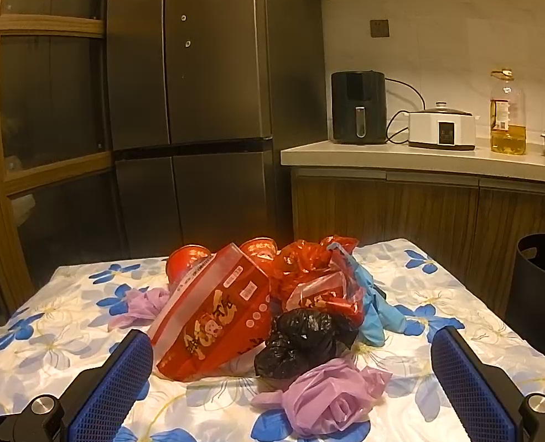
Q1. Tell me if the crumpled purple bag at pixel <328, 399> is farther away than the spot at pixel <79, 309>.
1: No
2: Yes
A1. 1

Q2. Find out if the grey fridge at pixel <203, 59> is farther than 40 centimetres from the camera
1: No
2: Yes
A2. 2

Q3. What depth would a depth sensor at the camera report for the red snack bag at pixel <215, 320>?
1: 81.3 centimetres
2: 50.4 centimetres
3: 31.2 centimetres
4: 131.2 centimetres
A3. 3

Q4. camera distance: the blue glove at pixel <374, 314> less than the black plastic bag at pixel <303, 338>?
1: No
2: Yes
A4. 1

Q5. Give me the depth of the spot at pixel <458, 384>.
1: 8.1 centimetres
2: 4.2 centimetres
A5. 1

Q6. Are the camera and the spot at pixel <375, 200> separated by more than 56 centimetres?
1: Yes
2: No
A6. 1

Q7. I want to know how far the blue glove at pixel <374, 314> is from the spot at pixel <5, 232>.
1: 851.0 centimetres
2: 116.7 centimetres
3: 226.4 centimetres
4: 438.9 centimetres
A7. 2

